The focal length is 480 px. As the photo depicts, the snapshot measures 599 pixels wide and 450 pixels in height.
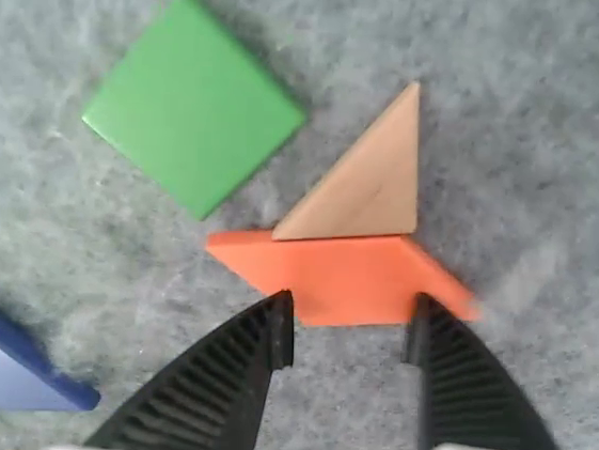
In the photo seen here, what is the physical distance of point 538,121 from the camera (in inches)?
4.63

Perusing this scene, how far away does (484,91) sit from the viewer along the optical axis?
11.6 cm

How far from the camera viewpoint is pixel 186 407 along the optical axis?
8.8cm

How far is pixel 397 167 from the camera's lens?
118 millimetres

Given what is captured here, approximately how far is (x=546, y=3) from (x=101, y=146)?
0.11 m

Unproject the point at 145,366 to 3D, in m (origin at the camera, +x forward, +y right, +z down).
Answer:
(0.154, -0.048, 0.044)

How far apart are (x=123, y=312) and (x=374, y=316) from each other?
0.07 metres

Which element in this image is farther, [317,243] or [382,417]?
[382,417]

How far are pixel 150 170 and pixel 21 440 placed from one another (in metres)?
0.12

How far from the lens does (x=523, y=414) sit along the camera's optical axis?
85mm

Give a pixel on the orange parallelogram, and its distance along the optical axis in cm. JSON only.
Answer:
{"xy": [342, 269], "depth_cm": 12.9}

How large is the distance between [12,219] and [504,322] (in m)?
0.14

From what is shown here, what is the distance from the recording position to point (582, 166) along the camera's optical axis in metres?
0.12

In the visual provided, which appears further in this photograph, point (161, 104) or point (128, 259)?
point (128, 259)

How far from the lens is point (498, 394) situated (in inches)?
3.53

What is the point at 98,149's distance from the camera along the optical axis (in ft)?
0.42

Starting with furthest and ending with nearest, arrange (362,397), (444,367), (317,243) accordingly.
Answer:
(362,397)
(317,243)
(444,367)

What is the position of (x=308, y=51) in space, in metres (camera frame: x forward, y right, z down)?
(0.116, 0.002, -0.041)

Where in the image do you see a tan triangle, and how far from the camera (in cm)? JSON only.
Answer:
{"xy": [363, 194], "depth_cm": 12.1}

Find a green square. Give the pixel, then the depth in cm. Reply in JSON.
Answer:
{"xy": [192, 103], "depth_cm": 11.4}
